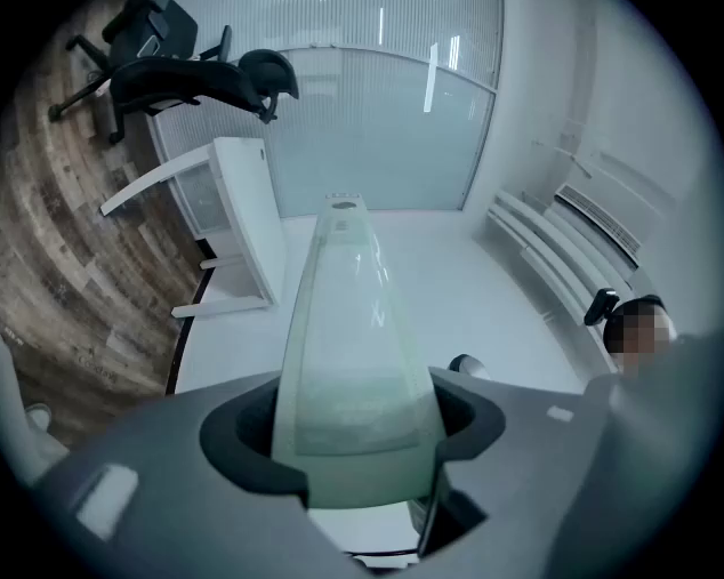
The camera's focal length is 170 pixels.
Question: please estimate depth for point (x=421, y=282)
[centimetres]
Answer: approx. 115.6 cm

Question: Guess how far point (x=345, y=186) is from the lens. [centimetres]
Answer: approx. 108.6 cm

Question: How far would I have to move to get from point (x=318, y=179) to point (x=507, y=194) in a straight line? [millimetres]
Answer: approx. 1681 mm

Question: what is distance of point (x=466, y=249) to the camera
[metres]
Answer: approx. 1.491 m

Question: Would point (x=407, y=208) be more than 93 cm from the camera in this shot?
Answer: yes

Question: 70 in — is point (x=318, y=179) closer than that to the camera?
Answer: yes

